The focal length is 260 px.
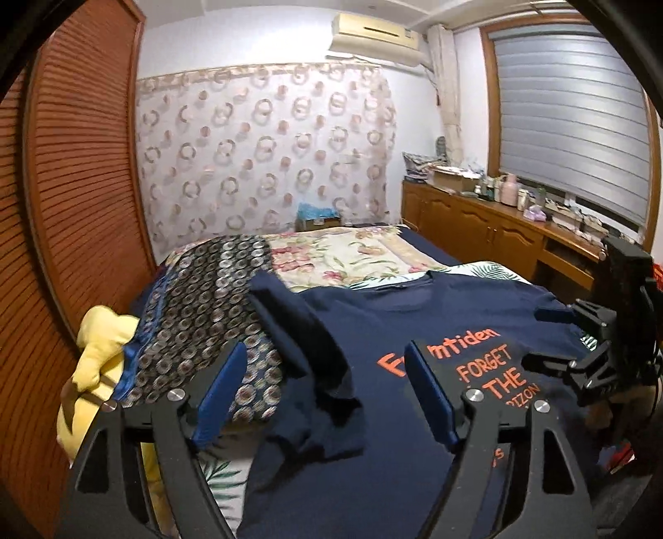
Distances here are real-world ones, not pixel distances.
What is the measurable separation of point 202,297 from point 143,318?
95 millimetres

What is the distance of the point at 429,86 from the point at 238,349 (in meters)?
2.807

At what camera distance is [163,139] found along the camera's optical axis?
149.2 centimetres

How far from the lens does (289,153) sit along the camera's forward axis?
1847 mm

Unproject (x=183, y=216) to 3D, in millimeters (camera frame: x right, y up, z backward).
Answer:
(-1136, 513, -1807)

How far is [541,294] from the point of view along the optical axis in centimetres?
37.9

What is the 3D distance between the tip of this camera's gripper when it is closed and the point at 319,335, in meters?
0.094

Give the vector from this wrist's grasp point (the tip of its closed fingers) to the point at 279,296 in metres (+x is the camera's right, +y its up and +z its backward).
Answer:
(-0.044, 0.019, -0.118)

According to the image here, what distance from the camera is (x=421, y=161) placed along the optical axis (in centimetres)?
198.9

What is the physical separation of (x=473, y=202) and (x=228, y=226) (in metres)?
1.852

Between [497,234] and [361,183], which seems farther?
[361,183]

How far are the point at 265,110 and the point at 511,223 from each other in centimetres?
190.0

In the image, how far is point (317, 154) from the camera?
190.7 centimetres

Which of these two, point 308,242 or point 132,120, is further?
point 308,242

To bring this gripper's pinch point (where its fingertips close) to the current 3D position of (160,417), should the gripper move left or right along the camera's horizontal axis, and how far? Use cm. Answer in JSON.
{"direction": "left", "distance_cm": 4.9}

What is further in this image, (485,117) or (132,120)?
(485,117)

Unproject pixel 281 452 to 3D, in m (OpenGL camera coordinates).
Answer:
(-0.034, -0.133, -0.166)

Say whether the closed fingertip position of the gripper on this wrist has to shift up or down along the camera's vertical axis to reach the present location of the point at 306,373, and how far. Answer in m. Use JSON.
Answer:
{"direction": "down", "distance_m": 0.046}

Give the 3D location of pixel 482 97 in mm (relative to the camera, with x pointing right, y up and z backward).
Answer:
(1314, 1525, -1426)

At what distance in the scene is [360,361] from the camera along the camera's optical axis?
0.278 m

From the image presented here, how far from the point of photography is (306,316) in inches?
9.14

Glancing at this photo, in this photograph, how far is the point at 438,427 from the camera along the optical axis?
0.227 feet

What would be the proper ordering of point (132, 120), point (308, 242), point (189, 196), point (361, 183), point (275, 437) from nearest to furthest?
point (275, 437) < point (132, 120) < point (308, 242) < point (189, 196) < point (361, 183)

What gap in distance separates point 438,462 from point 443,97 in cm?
255.9

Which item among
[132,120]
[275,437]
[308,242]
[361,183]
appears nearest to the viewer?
[275,437]

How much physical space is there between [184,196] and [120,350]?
68.59 inches

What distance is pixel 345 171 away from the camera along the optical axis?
2.024 meters
